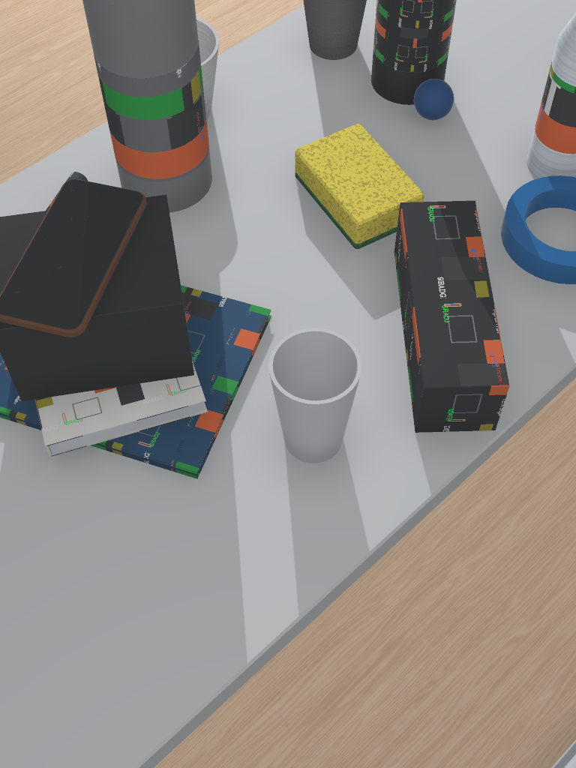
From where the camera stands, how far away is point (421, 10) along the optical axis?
90.8cm

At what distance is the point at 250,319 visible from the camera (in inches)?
32.88

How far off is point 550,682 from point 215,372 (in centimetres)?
79.0

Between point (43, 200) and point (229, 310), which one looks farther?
point (43, 200)

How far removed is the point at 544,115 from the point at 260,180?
0.270 m

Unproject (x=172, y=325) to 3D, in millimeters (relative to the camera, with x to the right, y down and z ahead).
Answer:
(-86, -44, 724)

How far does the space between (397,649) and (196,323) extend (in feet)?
2.332

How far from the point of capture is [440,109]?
96.0cm

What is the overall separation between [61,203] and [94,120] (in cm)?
129.9

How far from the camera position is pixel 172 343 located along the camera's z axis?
0.742 m

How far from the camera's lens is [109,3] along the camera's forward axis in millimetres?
736

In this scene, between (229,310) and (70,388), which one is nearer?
(70,388)

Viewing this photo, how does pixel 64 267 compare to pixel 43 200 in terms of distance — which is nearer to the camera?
pixel 64 267

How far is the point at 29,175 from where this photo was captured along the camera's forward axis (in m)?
0.948

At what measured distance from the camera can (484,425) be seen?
77.5 cm

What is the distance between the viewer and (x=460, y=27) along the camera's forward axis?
1070 mm

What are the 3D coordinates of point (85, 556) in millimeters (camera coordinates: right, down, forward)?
(-150, 128, 725)
